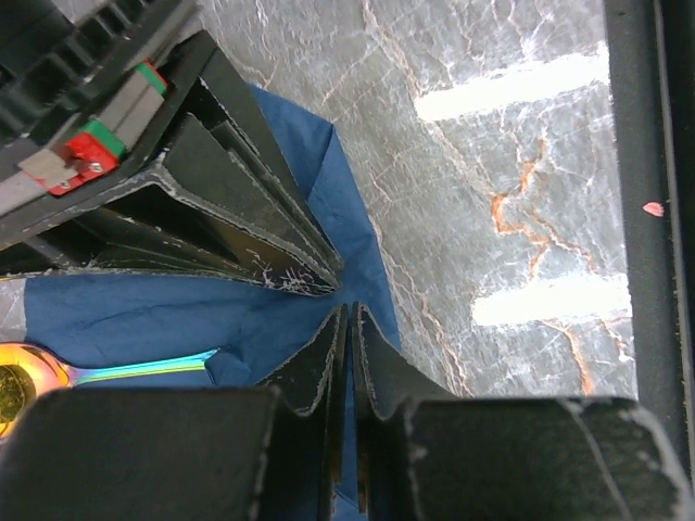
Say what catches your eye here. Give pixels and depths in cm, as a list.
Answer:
- paper napkin (163,315): 17.5 cm
- counter (489,163): 14.7 cm
- spoon (27,382): 17.4 cm

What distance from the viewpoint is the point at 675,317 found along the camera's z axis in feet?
0.480

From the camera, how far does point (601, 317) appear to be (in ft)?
0.488

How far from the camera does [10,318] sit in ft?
0.642

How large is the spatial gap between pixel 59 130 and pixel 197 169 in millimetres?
28

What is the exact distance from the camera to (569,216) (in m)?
0.145

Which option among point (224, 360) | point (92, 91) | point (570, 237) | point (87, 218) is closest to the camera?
point (92, 91)

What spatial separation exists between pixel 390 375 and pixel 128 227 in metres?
0.091

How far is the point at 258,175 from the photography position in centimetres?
12.4

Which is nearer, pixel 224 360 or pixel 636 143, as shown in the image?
pixel 636 143

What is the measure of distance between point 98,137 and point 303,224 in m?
0.068

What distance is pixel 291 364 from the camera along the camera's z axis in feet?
0.306

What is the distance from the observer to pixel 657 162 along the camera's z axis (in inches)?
5.46

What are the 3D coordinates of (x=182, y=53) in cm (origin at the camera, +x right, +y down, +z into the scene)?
(-4.4, -5.4, 10.9)

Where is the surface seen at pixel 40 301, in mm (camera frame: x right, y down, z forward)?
(-135, 17, 181)

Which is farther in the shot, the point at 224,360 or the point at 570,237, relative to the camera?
the point at 224,360

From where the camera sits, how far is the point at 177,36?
113 mm

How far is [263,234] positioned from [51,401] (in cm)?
8.5
